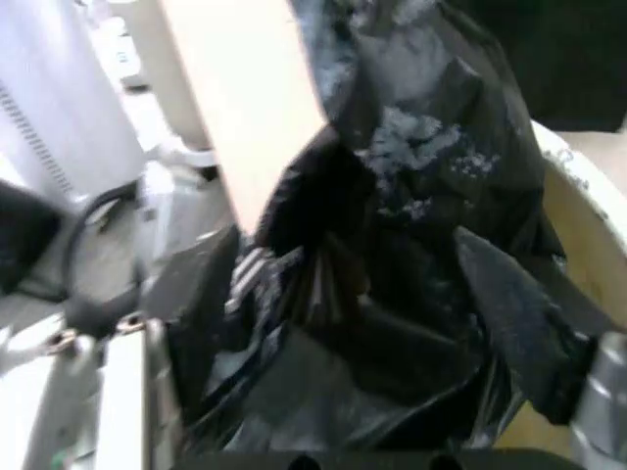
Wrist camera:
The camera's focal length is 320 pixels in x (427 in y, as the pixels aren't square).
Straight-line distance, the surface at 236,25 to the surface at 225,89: 11 cm.
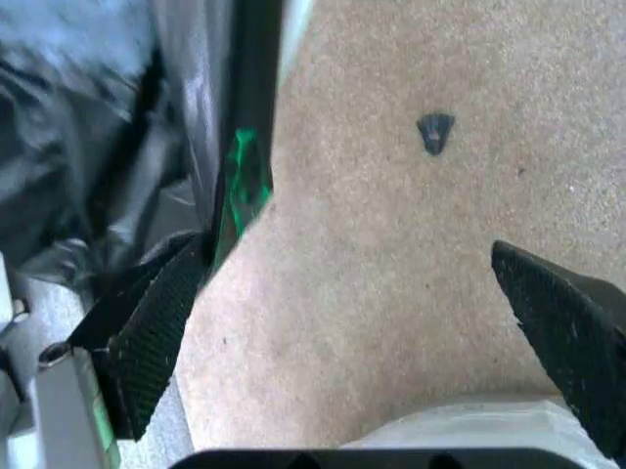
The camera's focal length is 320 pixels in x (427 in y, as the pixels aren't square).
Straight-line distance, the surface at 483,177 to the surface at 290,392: 40 cm.
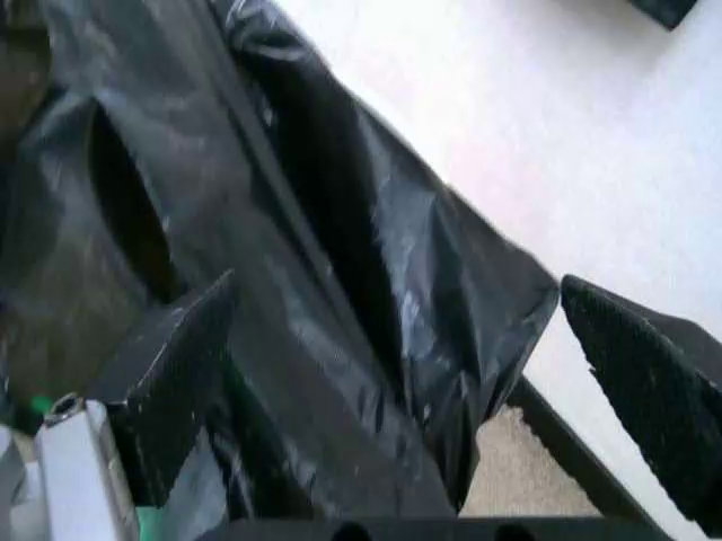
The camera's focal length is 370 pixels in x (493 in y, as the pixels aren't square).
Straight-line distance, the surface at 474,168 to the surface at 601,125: 16 cm.
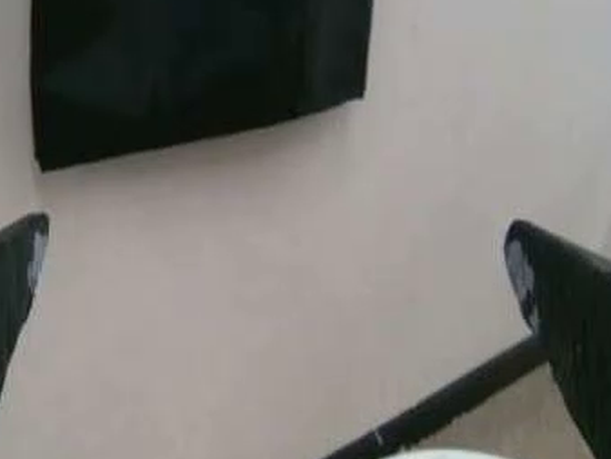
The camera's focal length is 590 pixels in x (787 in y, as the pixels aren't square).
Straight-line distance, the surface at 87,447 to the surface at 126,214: 18 cm.
